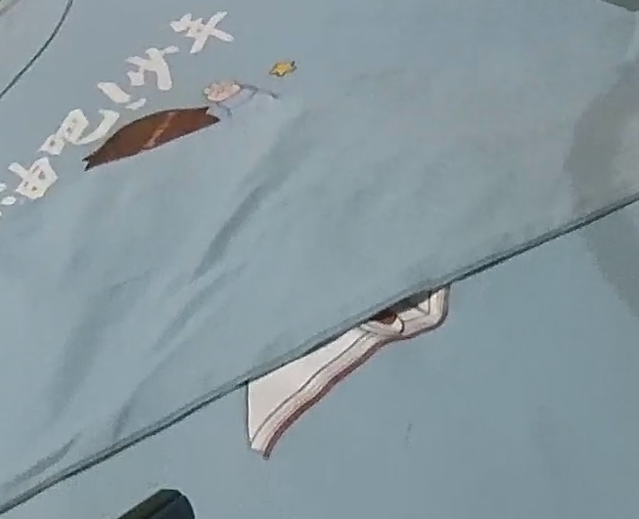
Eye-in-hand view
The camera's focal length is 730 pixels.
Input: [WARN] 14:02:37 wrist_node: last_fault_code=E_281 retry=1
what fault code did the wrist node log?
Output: The wrist node logged fault code E_281.
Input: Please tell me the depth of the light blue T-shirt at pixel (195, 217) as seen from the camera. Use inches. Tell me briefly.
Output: It's about 10 inches away.
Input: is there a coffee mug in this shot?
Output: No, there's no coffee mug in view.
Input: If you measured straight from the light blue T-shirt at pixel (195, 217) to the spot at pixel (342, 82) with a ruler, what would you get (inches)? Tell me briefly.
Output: Straight line: 3 inches.
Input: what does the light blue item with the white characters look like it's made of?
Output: It looks like soft fabric, probably cotton or similar.
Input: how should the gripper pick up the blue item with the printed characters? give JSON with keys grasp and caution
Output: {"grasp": "pinch the lower edge gently and lift slowly", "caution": "avoid scraping the printed design"}
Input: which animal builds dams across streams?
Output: The beaver
